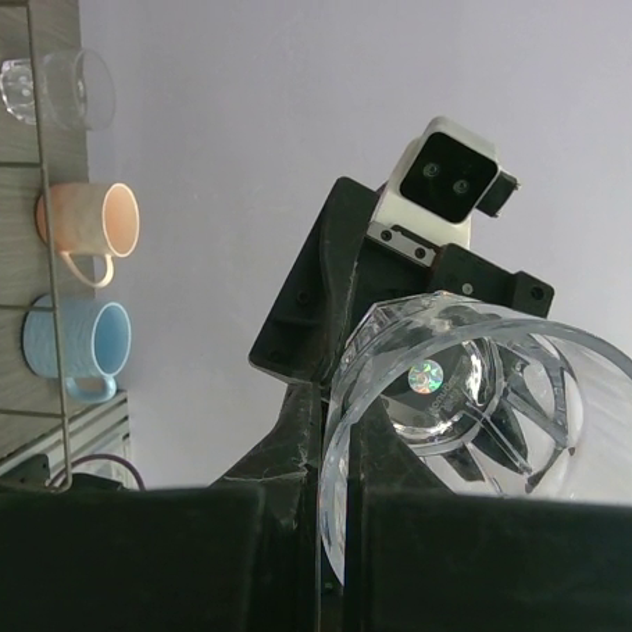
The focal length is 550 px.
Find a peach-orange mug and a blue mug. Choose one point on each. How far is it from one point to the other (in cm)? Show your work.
Peach-orange mug: at (95, 215), depth: about 62.2 cm
Blue mug: at (95, 327), depth: about 62.3 cm
Difference across the image: about 12.8 cm
Depth difference = 62.3 - 62.2 = 0.1 cm
Total distance = sqrt(difference across the image^2 + depth difference^2) = sqrt(12.8^2 + 0.1^2) = 12.8 cm
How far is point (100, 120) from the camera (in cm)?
64.8
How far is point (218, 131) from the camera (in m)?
0.770
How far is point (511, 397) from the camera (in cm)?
19.0
